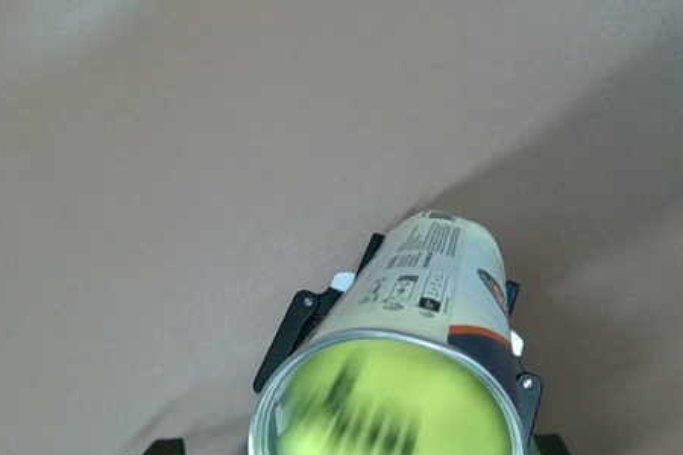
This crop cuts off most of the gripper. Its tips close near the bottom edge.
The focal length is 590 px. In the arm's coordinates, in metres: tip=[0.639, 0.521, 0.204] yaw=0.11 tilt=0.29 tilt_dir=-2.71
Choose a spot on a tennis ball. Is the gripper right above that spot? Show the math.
Tennis ball: pixel (392, 454)
Spot straight below the gripper: (377, 416)
Offset right in the picture ≈ 0.005 m
Offset up in the picture ≈ -0.011 m
Picture right, in the arm's axes = (cos(yaw), sin(yaw)) = (cos(0.11), sin(0.11)) = (0.994, 0.110)
Picture up, in the arm's axes = (-sin(yaw), cos(yaw)) = (-0.110, 0.994)
Move = offset right · picture right + offset up · picture up = 0.005 · (0.994, 0.110) + (-0.011) · (-0.110, 0.994) = (0.006, -0.010) m
New position = tip + move = (0.639, 0.521) + (0.006, -0.010) = (0.645, 0.511) m
Length of the move = √(0.006² + (-0.010)²) = 0.012 m
Lined up (within 0.02 m)? 0.012 < 0.02, so yes
